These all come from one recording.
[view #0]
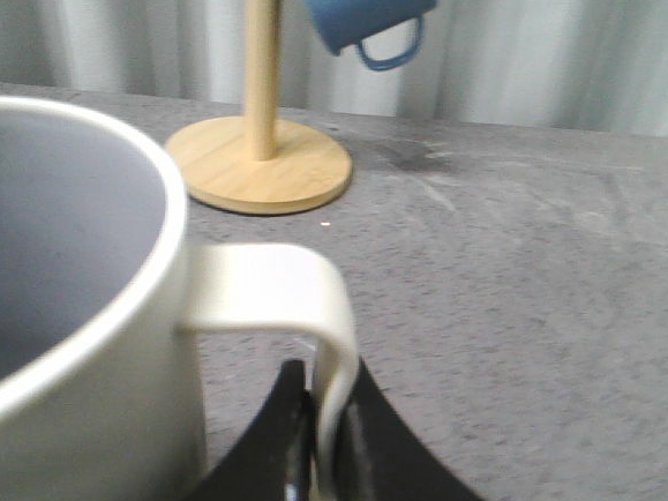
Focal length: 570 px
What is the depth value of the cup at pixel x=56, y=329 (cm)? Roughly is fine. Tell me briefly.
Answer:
The depth of the cup at pixel x=56, y=329 is 13 centimetres.
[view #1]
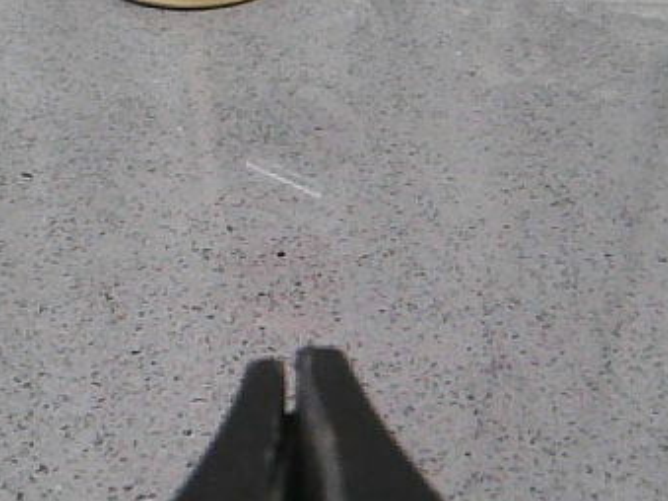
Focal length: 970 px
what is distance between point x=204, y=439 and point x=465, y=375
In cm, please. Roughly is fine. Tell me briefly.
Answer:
distance from point x=204, y=439 to point x=465, y=375 is roughly 9 centimetres
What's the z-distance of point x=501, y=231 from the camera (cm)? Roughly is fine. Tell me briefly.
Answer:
Point x=501, y=231 appears at a camera distance of 40 centimetres.
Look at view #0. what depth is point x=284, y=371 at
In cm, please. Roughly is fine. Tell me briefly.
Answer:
The camera depth at point x=284, y=371 is 11 centimetres.
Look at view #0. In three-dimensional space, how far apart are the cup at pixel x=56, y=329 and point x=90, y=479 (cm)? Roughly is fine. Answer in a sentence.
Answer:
The segment joining the cup at pixel x=56, y=329 and point x=90, y=479 has a length of 6 centimetres.
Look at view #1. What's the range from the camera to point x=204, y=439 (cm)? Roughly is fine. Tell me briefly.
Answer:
The depth of point x=204, y=439 is 31 centimetres.
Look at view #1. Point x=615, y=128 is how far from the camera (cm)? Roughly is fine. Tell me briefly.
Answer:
The camera sees point x=615, y=128 at a depth of 46 centimetres.
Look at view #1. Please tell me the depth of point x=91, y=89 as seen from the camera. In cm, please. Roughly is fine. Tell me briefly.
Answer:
Looking through the camera, point x=91, y=89 is about 48 centimetres away.
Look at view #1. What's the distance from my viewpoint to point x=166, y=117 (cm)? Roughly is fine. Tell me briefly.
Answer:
The z-distance from the camera to point x=166, y=117 is 46 centimetres.
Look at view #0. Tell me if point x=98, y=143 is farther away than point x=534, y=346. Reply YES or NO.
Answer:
NO
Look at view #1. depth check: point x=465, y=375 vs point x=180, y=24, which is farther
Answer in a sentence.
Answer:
Of point x=465, y=375 and point x=180, y=24, the camera is farther from point x=180, y=24.
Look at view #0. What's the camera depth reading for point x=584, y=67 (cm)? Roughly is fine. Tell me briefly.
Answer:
The range from the camera to point x=584, y=67 is 53 centimetres.
